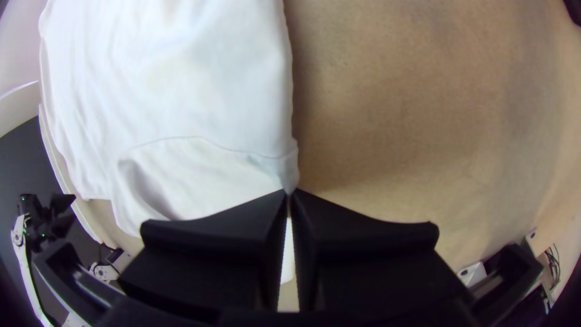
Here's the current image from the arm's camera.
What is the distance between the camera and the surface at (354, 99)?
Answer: 0.090m
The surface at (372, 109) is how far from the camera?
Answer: 0.089m
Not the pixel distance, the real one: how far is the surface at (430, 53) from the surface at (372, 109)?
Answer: 0.040m
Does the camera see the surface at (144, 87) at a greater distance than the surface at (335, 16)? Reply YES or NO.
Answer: YES
